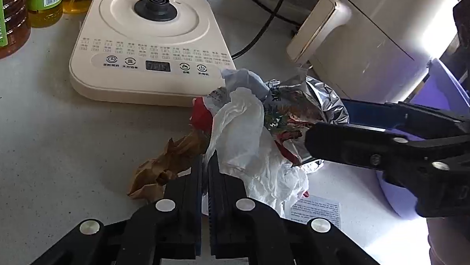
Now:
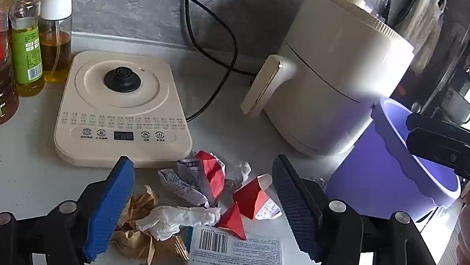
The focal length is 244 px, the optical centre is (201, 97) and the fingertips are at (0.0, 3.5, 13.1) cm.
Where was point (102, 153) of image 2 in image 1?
[130, 84]
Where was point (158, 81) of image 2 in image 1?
[196, 14]
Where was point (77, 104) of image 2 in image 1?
[100, 30]
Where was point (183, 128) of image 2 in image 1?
[228, 63]
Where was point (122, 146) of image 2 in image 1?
[156, 78]
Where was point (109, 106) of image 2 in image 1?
[141, 34]
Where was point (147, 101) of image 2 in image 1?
[186, 32]
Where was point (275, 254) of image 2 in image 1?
[334, 220]
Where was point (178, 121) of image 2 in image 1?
[223, 56]
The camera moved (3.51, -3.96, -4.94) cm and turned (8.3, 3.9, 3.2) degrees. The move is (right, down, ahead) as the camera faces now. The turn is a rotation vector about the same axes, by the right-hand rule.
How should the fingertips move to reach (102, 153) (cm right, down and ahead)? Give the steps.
Match in image 1: (130, 84)
Lens distortion: too large to triangulate
Depth by eye ≈ 24.8 cm
Right of the camera ≈ -10.9 cm
Down from the camera ≈ 6.2 cm
From the fingertips = (right, down, depth) - fingertips = (-10.9, 6.2, 24.8) - (0.0, 3.5, 13.1) = (-10.9, 2.7, 11.7) cm
Between the fingers? no
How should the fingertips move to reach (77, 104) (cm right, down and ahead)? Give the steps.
Match in image 1: (100, 30)
Lens distortion: too large to triangulate
Depth by eye ≈ 28.9 cm
Right of the camera ≈ -16.2 cm
Down from the camera ≈ 0.9 cm
From the fingertips = (right, down, depth) - fingertips = (-16.2, 0.9, 28.9) - (0.0, 3.5, 13.1) = (-16.2, -2.6, 15.8) cm
Between the fingers? no
